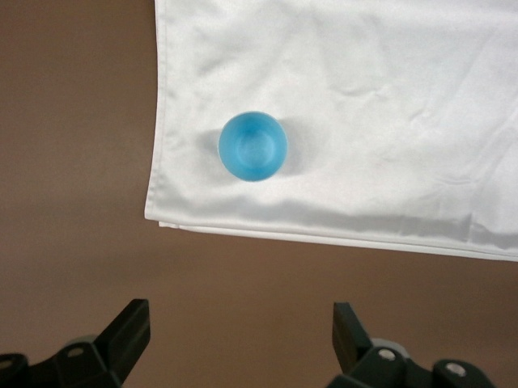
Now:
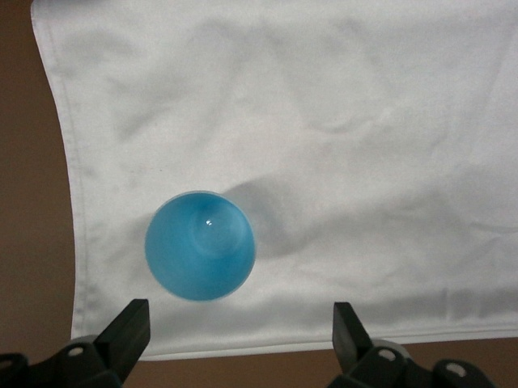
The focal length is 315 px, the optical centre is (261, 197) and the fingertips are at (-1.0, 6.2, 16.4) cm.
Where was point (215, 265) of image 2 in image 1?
[250, 173]
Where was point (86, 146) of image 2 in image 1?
[172, 75]
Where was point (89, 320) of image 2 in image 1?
[158, 196]
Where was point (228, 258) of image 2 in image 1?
[260, 168]
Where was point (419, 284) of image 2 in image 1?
[386, 209]
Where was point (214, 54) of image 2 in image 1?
[273, 24]
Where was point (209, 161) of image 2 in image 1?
[257, 100]
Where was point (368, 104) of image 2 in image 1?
[374, 79]
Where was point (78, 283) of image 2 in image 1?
[153, 170]
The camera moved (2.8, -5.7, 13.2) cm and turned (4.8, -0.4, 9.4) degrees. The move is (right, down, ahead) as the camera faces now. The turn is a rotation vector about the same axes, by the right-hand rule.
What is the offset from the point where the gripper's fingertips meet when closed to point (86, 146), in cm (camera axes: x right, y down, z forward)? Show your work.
Same point in image 1: (172, 75)
Lens distortion: small
Without the rotation = (172, 75) rotated by (-4.8, 0.4, -9.4) degrees = (161, 120)
Disparity in x = 161 − 86 = 75 px
Pixels from centre = 161 − 261 = -100 px
Depth = (focal length × move right − pixels from centre × move ahead) / disparity = (315 × 2.8 − (-100) × 13.2) / 75 = (882 − (-1320)) / 75 = 2202 / 75 = 29.4 cm
Right of the camera ≈ -16.6 cm
Down from the camera ≈ -4.8 cm
Offset = (right, down, depth) − fingertips = (-16.6, -4.8, 29.4) − (-1.0, 6.2, 16.4) = (-15.6, -11.0, 13.0) cm
If I closed now, would that point be between the fingertips? no
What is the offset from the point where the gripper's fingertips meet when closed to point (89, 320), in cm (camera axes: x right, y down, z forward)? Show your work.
Same point in image 1: (158, 196)
Lens distortion: small
Without the rotation = (158, 196) rotated by (-4.8, 0.4, -9.4) degrees = (163, 239)
Disparity in y = 239 − 320 = -81 px
Pixels from centre = 239 − 197 = 42 px
Depth = (focal length × move down − pixels from centre × move ahead) / disparity = (315 × (-5.7) − 42 × 13.2) / (-81) = (-1795.5 − 554.4) / (-81) = -2349.9 / (-81) = 29.0 cm
Right of the camera ≈ -16.0 cm
Down from the camera ≈ 11.5 cm
Offset = (right, down, depth) − fingertips = (-16.0, 11.5, 29.0) − (-1.0, 6.2, 16.4) = (-15.0, 5.3, 12.6) cm
If I closed now, would that point be between the fingertips? no
